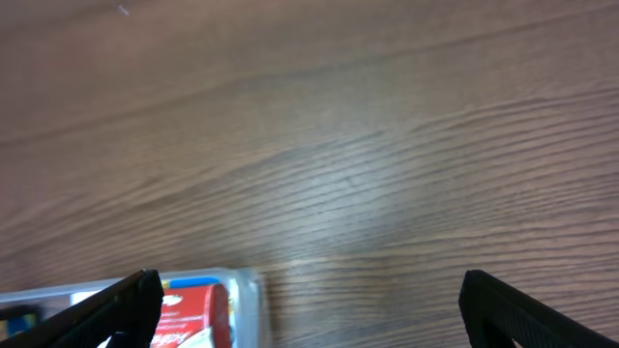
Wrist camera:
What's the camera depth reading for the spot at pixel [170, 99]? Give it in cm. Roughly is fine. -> I'd say 39 centimetres.
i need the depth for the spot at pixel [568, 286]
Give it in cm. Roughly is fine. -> The spot at pixel [568, 286] sits about 29 centimetres away.
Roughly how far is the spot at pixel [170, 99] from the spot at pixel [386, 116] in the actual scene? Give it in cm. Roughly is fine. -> approx 26 centimetres
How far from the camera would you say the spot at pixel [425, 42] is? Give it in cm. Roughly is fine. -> It's about 36 centimetres away.
